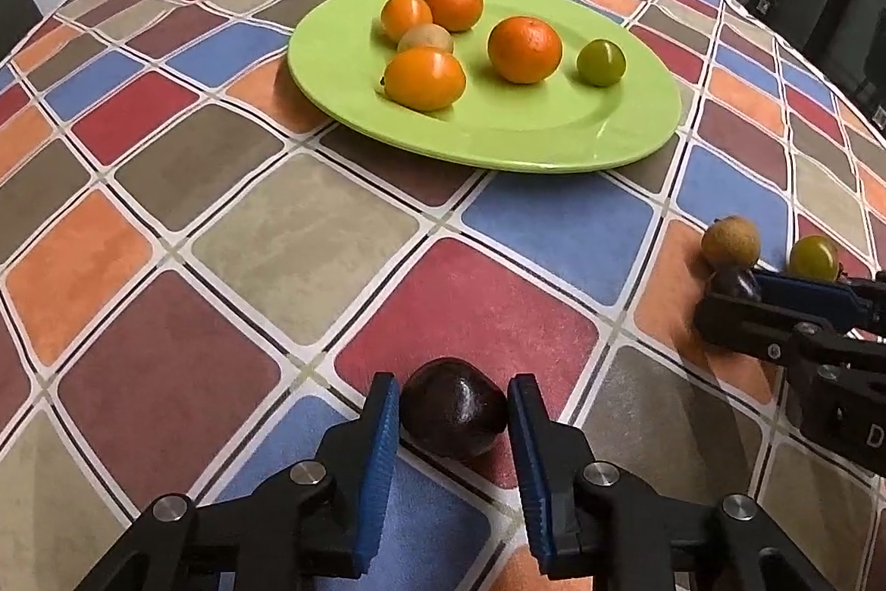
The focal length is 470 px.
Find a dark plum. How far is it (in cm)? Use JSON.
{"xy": [455, 417], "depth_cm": 11.6}
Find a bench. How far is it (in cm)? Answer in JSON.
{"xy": [277, 239], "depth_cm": 16.7}
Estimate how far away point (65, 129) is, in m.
0.198
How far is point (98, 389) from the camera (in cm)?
12.2
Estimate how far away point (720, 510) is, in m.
0.063
